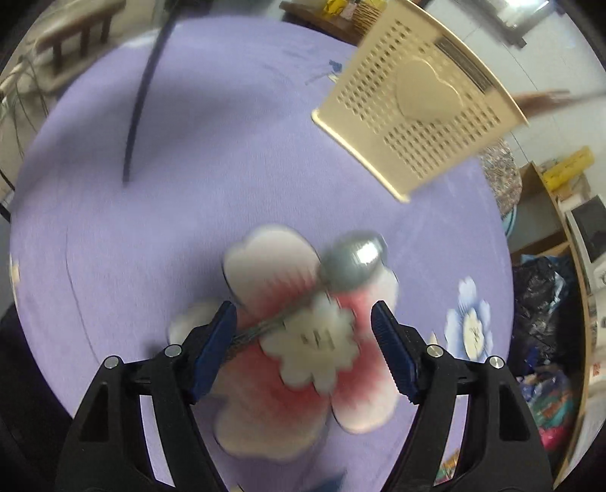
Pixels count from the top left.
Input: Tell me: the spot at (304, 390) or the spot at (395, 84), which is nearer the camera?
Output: the spot at (304, 390)
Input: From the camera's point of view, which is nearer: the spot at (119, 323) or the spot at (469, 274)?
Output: the spot at (119, 323)
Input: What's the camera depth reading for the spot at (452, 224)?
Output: 10.4 inches
